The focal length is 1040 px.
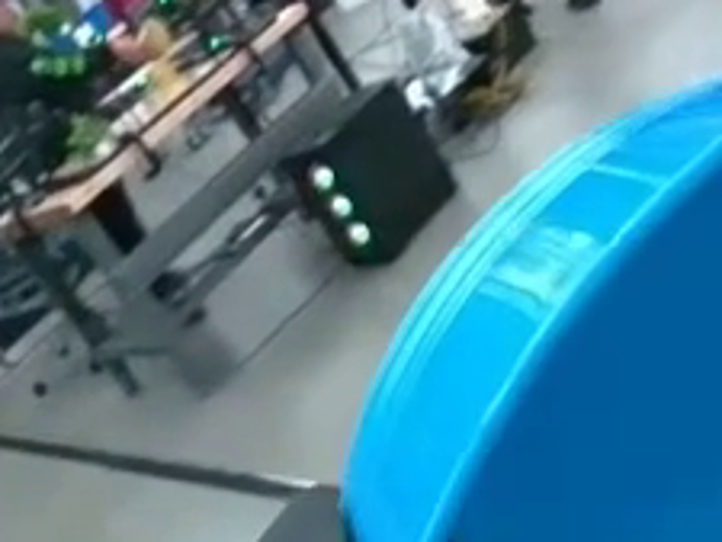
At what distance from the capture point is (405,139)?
12.435 feet

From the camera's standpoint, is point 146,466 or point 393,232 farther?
point 393,232

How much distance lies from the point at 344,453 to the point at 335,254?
141.3 centimetres

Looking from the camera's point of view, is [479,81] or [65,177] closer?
[65,177]

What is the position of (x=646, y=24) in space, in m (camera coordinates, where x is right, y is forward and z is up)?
(1.118, 4.345, 0.967)

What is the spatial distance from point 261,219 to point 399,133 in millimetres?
633

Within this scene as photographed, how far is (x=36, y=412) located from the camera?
4.410m

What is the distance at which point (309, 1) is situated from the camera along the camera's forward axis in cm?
418.4

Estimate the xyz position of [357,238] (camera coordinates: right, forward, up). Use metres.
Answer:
(-0.020, 3.761, 0.108)

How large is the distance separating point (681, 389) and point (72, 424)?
4.120m

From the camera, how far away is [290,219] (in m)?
4.178

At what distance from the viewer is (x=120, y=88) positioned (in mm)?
3867

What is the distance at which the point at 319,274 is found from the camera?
396.3cm

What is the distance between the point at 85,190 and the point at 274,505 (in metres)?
1.274

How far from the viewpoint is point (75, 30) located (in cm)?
405.8

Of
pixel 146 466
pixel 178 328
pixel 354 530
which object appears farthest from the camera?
pixel 178 328

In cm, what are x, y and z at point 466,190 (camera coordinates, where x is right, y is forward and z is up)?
(37.4, 387.6, 28.3)

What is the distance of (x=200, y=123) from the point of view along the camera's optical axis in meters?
3.910

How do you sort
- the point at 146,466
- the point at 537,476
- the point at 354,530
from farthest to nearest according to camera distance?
the point at 146,466 > the point at 537,476 > the point at 354,530

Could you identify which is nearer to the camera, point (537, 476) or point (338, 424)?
point (537, 476)

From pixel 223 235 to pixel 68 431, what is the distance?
974 mm

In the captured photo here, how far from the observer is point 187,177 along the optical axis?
377.6cm

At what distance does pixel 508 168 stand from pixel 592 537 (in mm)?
3780
